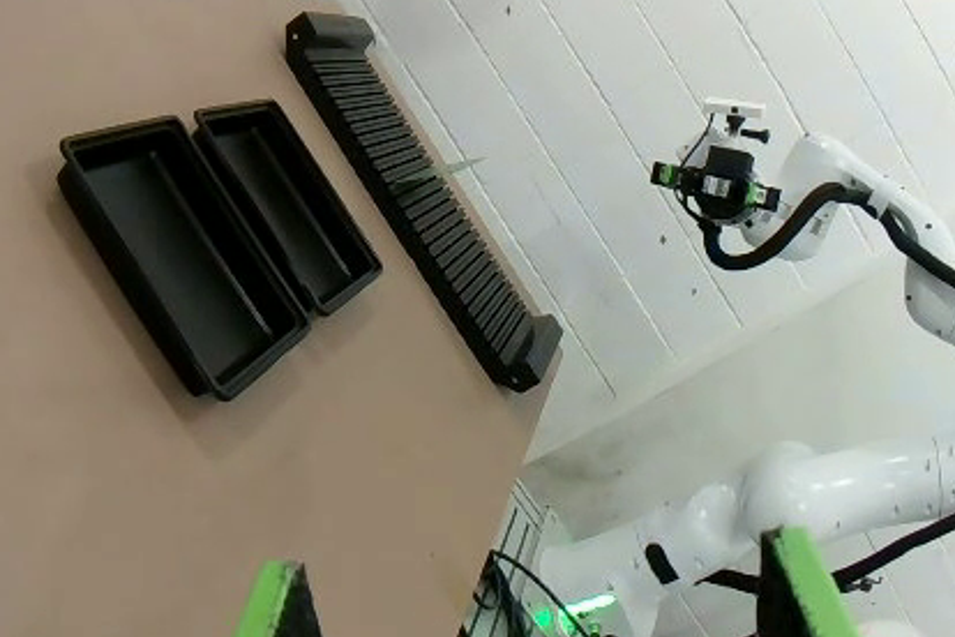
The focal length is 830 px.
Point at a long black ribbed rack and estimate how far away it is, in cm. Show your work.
Position in the image: (513, 345)
Endpoints: (308, 14), (541, 379)
Span in the image = √((541 - 308)² + (379 - 14)²) = 433 px
Physical span ≈ 47.2 cm
Depth = focal length × physical span / span in the image = 830 × 47.2 / 433 = 90.5 cm
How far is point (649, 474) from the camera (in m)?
2.111
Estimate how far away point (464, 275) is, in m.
0.918
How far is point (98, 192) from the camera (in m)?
0.473
